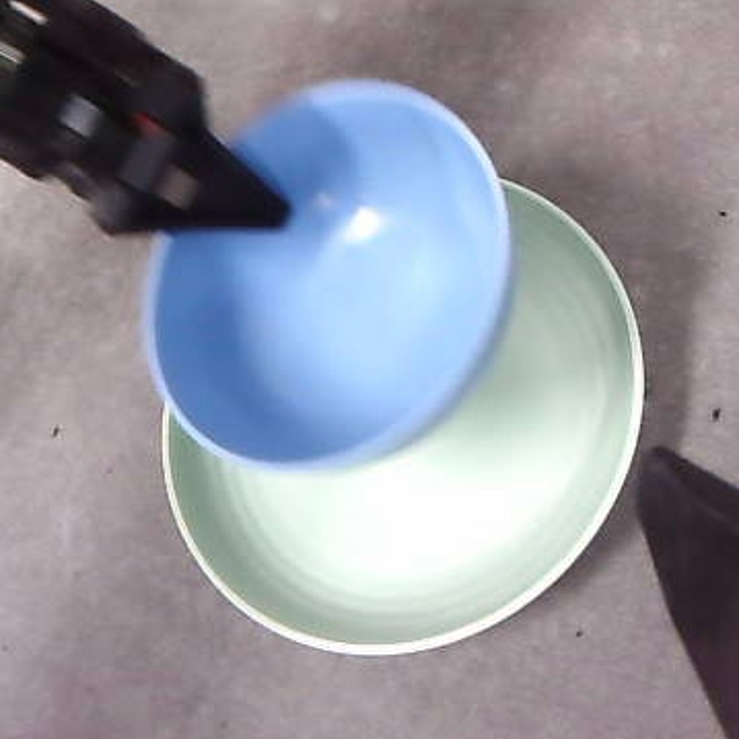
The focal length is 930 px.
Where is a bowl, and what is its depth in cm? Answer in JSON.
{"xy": [332, 270], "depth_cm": 35.8}
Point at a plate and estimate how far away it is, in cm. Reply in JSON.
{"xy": [445, 530], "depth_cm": 35.1}
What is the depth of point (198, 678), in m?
0.37
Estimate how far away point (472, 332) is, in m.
0.30
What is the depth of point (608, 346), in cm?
35.6
